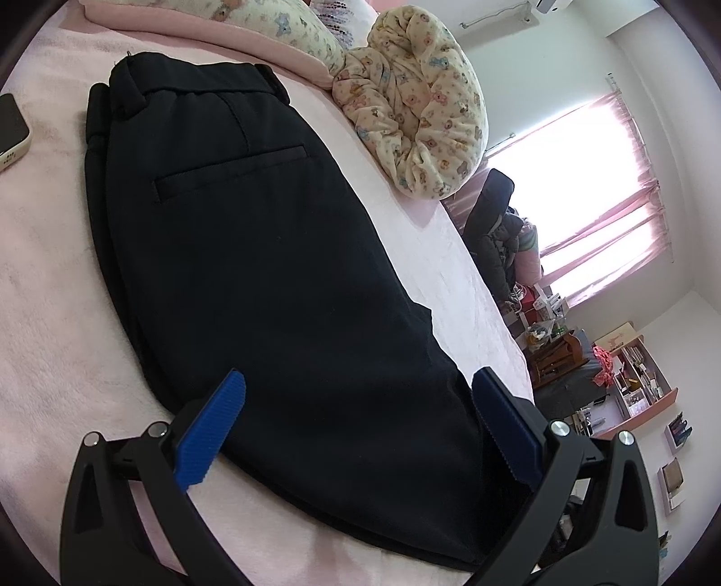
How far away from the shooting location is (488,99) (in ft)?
5.534

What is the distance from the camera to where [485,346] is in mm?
670

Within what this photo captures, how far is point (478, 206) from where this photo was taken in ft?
5.531

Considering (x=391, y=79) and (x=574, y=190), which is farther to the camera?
(x=574, y=190)

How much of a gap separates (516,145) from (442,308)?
2154mm

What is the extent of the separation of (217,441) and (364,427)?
10.5cm

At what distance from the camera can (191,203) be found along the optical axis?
0.343ft

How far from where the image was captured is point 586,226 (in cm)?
175.0

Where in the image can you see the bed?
(45, 293)

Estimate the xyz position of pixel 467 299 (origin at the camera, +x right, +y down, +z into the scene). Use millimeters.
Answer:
(287, 11, 703)

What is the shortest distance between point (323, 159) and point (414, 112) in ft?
1.556

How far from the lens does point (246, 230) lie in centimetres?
13.2

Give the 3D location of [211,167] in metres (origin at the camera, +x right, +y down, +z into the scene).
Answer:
(-0.076, -0.065, 0.115)

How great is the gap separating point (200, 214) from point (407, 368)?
189 millimetres

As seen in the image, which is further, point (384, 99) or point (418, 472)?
point (384, 99)

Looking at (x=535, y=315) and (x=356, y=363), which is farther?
(x=535, y=315)

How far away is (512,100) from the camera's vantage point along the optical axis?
162.0cm

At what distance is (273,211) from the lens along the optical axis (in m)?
0.151
